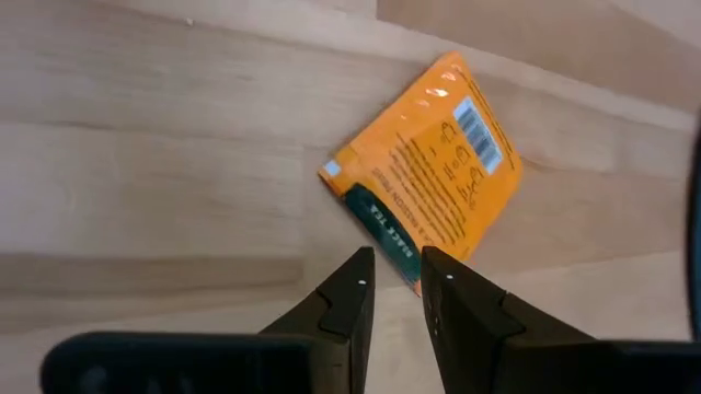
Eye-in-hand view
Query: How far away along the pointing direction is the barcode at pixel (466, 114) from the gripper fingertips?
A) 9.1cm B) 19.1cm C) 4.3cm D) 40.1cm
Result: C
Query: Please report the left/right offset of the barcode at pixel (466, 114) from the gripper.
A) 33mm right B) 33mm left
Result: A
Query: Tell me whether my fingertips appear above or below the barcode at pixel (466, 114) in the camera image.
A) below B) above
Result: A
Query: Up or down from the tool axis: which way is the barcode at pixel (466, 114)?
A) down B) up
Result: B
